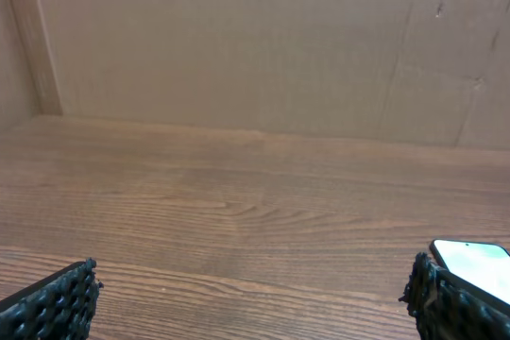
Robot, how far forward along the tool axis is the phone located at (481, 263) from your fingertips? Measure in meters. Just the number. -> 0.169
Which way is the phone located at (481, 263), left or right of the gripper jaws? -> right
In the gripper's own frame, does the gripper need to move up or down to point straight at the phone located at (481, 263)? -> down
